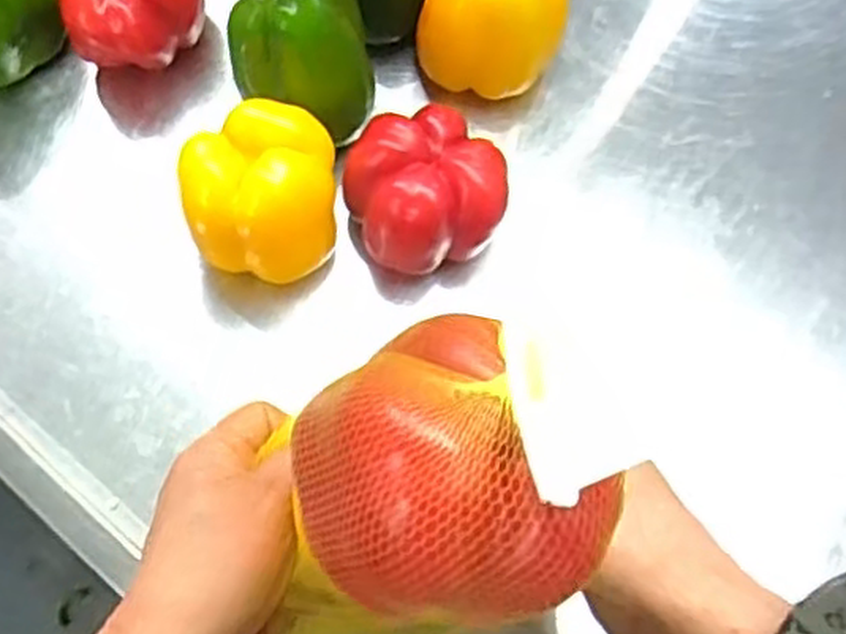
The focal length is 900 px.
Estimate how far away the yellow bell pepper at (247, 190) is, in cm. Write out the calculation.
Opposite edges: (266, 99), (266, 283)
Physical size: about 10.4 cm
Size in pixels = 283 - 99 = 184 px
Distance from the camera = focal length * physical size / size in pixels = 900 * 10.4 / 184 = 50.9 cm
